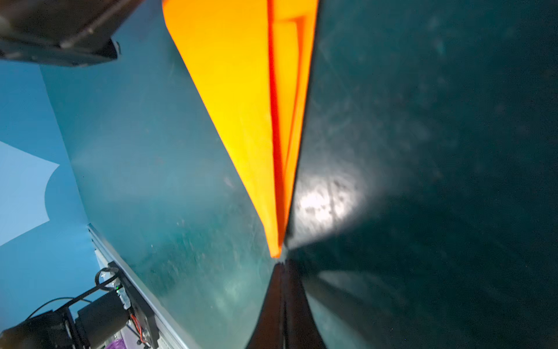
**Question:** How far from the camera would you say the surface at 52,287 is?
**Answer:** About 0.494 m

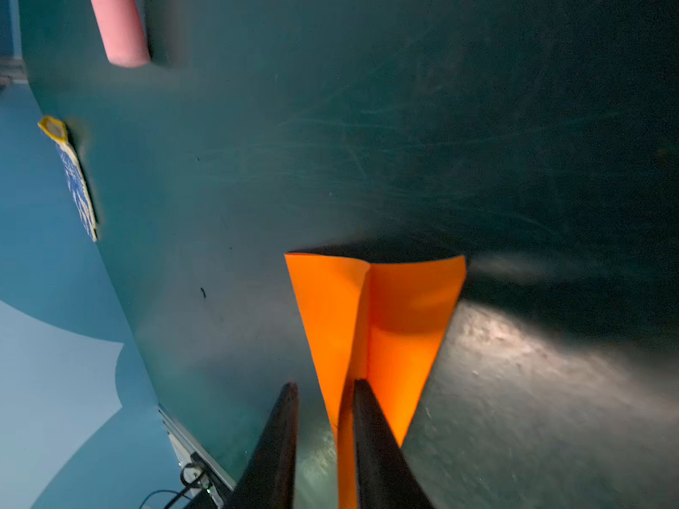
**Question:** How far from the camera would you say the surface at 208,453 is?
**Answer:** About 0.466 m

